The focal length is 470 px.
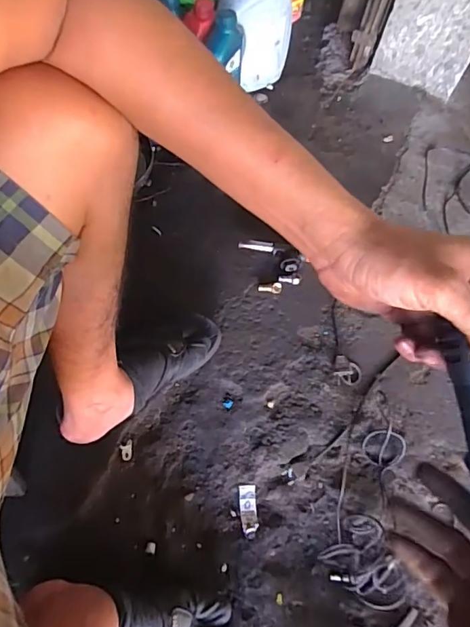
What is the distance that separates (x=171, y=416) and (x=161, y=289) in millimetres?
229

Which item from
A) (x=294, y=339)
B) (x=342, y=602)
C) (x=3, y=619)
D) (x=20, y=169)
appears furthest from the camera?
(x=294, y=339)

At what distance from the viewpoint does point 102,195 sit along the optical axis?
0.375 meters

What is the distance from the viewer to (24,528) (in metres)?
0.675

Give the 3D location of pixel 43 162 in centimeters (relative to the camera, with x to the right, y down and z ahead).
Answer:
(-14.0, -11.3, 32.6)

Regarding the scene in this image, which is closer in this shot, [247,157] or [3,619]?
[247,157]

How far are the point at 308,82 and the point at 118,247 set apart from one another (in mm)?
972

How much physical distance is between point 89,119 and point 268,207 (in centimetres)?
14.9

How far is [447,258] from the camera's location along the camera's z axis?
300 millimetres

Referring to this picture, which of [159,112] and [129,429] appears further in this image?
[129,429]

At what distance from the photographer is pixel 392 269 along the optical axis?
297 millimetres

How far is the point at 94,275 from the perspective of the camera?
433 mm

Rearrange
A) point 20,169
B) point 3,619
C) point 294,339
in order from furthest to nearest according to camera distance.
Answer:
point 294,339
point 3,619
point 20,169

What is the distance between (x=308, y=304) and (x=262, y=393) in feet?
0.628

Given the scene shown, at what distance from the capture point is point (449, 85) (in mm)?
1126

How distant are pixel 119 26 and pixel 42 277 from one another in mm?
195

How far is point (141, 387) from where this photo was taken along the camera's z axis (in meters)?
0.695

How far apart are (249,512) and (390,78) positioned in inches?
42.50

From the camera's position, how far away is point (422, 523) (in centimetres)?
36.3

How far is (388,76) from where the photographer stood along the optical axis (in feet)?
3.865

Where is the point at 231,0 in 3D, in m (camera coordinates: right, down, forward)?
(-0.011, -0.698, 0.964)

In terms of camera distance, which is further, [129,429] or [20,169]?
[129,429]

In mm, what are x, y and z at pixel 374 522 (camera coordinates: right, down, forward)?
(205, 300, 754)
